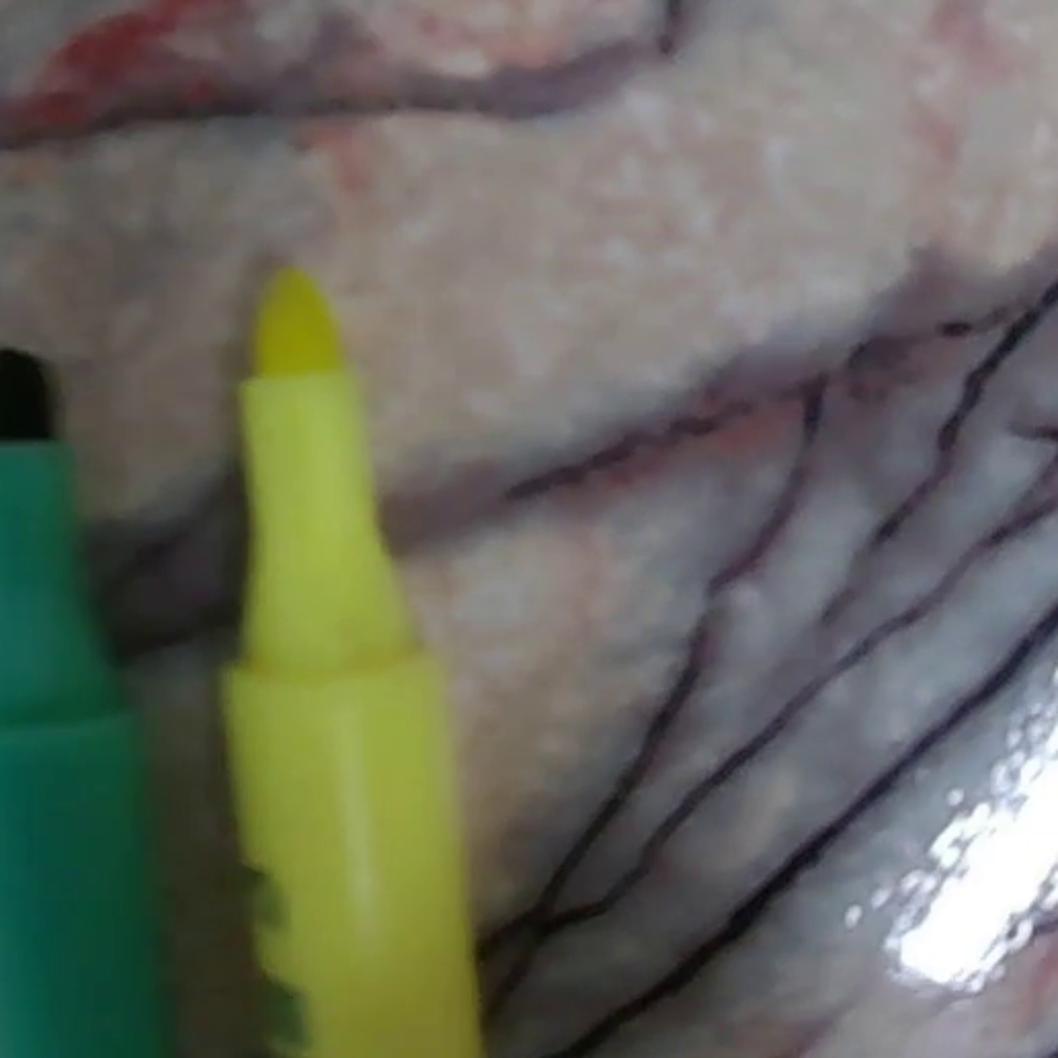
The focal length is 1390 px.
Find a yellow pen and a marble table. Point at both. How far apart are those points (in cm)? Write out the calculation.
Yellow pen: at (341, 751), depth ~ 8.7 cm
Marble table: at (1028, 833), depth ~ 9.3 cm
Gap in the image plane ~ 5.2 cm
Depth gap = 9.3 - 8.7 = 0.6 cm
Distance = sqrt(gap in the image plane**2 + depth gap**2) = sqrt(5.2**2 + 0.6**2) = 5.2 cm
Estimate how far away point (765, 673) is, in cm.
9.6
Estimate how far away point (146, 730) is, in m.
0.102
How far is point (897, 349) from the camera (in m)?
0.094
